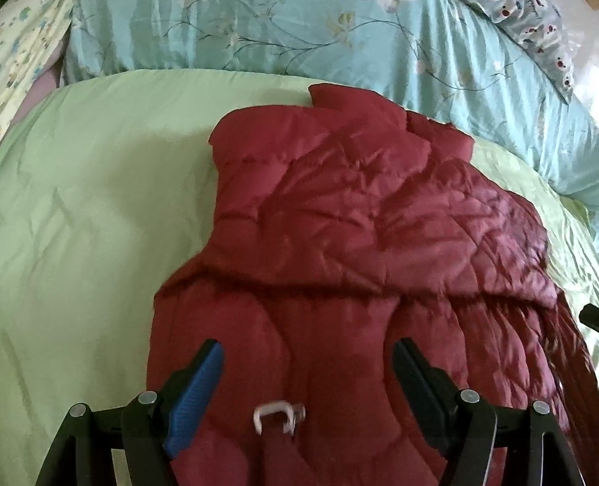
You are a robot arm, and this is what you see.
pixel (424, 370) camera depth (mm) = 80
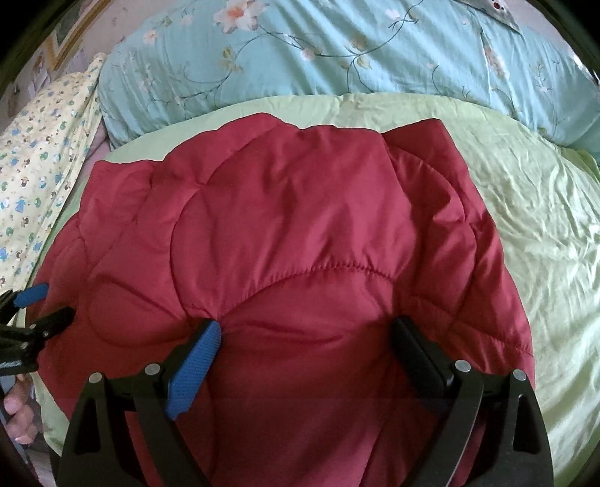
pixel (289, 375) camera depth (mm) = 93
